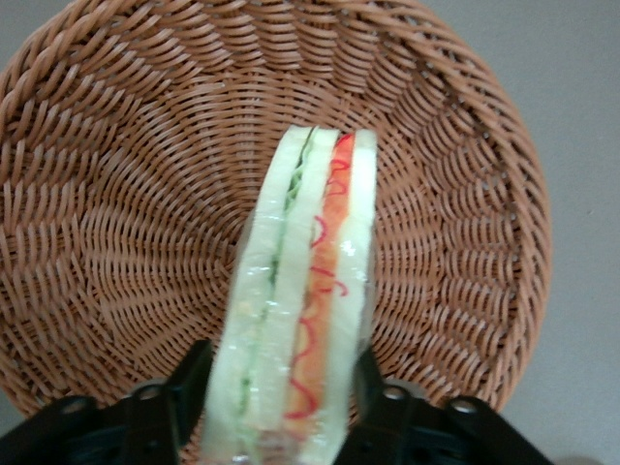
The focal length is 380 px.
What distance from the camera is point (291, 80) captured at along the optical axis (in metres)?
0.208

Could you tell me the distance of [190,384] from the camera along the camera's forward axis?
13.0 centimetres

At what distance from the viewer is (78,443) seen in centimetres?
9.9

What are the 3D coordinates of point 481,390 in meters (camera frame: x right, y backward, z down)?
(0.088, -0.194, 0.080)

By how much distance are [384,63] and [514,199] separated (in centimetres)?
8.9

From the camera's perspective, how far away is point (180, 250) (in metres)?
0.227

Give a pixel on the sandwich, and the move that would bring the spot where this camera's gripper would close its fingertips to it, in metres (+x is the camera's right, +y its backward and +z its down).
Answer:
[295, 310], offset (0.006, 0.022, -0.025)

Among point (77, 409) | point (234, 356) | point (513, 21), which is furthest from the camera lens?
point (513, 21)

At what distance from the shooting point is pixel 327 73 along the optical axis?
0.664 feet

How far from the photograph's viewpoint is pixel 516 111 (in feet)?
0.547

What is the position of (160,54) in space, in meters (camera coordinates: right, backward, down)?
(-0.077, -0.189, -0.093)

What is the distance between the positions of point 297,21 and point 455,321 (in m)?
0.180

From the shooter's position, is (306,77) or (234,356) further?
(306,77)

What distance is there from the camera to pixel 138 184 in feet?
0.718

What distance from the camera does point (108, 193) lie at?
221mm

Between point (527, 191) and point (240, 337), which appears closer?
point (240, 337)

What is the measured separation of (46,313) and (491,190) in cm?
25.2

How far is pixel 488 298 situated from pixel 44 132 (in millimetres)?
244
